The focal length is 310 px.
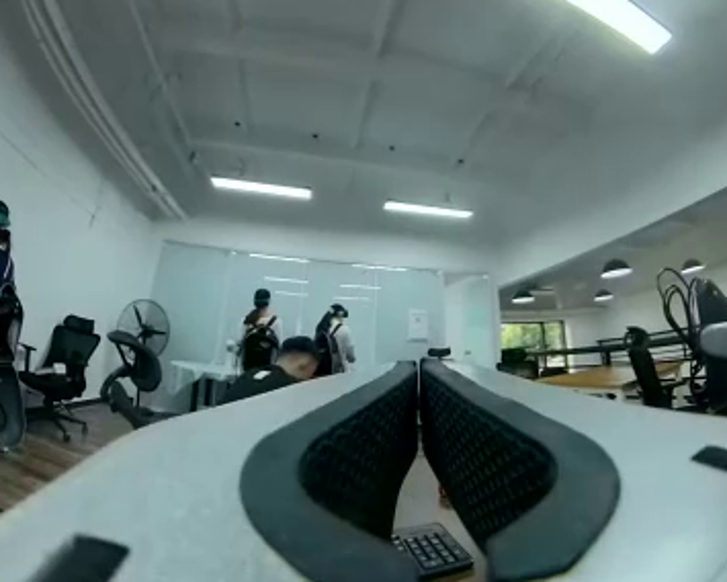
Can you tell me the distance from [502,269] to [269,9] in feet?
16.112

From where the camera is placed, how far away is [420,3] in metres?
1.854

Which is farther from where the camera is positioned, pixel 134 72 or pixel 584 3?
pixel 134 72

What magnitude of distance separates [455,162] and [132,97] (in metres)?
4.381

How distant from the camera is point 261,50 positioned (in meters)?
2.302

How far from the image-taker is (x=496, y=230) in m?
5.106

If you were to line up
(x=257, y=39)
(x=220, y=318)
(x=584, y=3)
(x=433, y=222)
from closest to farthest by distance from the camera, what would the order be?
(x=584, y=3)
(x=257, y=39)
(x=220, y=318)
(x=433, y=222)

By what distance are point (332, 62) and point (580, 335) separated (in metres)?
7.664

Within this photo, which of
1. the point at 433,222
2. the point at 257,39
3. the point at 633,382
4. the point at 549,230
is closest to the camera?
the point at 633,382

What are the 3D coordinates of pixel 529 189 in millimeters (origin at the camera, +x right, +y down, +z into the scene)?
(2558, -1483, 4162)

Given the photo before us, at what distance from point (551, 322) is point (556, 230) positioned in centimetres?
345.5

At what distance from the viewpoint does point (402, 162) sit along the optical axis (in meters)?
3.989

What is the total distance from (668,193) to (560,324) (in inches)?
190.09

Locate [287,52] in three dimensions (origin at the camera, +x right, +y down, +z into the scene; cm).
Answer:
(-79.3, -217.7, 233.8)

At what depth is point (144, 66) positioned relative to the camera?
2423 millimetres

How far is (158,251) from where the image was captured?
14.359 feet

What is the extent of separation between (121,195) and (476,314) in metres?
5.564

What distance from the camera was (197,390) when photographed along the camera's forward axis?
3874mm

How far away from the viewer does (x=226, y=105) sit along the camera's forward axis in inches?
129.67

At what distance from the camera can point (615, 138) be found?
2508 millimetres

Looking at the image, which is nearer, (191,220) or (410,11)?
(410,11)

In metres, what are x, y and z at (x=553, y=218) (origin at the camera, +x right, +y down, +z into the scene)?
(2.604, -0.901, 3.680)

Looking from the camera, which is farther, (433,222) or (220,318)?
(433,222)
